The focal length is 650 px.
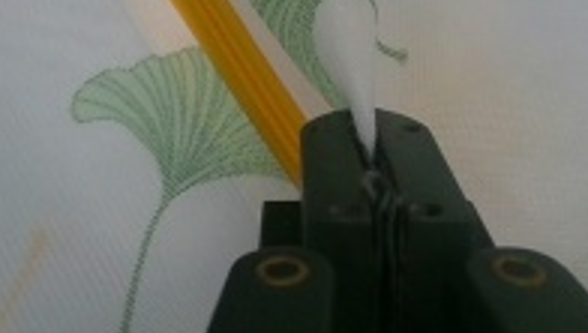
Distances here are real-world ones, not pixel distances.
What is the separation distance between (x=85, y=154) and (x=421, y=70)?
73 mm

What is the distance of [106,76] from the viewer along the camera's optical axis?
0.140 m

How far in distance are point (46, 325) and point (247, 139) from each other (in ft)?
0.171

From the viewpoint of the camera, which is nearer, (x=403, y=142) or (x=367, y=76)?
(x=403, y=142)

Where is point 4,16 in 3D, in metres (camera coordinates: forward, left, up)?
(0.144, 0.064, 0.033)

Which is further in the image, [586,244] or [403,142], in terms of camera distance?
[586,244]

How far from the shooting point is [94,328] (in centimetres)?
12.4

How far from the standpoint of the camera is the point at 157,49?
14.2cm

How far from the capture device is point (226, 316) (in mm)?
65

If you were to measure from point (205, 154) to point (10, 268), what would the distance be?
0.141 feet

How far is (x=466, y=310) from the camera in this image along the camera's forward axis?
0.236 ft

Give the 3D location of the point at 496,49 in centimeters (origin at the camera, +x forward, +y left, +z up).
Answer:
(14.2, -4.5, 2.6)

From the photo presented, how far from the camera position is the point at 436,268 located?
0.258ft

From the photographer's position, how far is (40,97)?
0.138 metres

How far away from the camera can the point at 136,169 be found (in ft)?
0.437

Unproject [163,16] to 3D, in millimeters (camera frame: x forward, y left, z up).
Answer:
(144, 29, 34)

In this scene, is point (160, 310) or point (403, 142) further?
point (160, 310)

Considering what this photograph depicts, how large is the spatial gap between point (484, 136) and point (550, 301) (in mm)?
72

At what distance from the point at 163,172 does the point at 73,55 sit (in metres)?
0.034

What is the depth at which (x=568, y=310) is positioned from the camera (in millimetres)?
66
